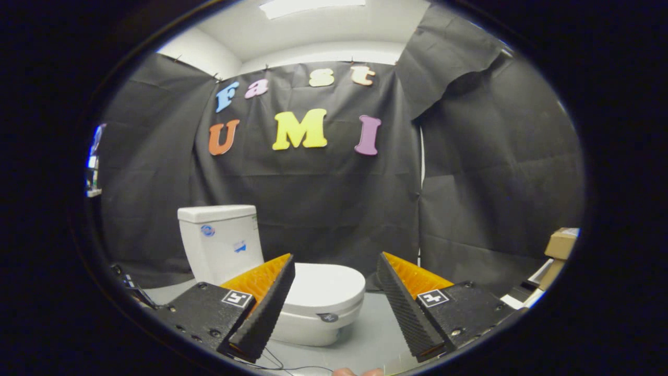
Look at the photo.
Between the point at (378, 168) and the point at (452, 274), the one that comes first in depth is the point at (452, 274).
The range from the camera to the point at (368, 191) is 116 centimetres.
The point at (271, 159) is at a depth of 114 centimetres.
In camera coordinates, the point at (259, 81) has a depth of 113 centimetres.
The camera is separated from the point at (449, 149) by 73 centimetres.
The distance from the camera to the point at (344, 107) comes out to 109 centimetres.
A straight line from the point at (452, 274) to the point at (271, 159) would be 141 centimetres long.
